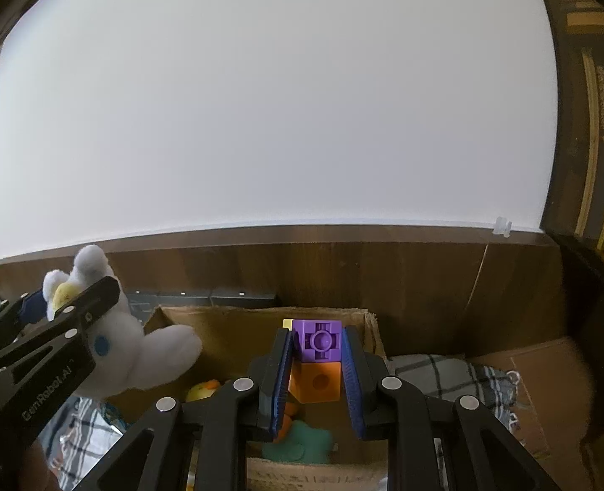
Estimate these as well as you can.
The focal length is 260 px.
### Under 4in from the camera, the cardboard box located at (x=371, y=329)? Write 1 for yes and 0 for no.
0

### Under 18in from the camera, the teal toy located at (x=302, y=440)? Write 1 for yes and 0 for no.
1

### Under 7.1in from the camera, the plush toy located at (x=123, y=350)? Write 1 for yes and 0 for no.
1

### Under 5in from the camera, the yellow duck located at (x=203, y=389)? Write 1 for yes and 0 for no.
0

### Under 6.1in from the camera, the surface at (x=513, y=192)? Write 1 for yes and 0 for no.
0

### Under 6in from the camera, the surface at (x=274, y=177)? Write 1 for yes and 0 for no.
0

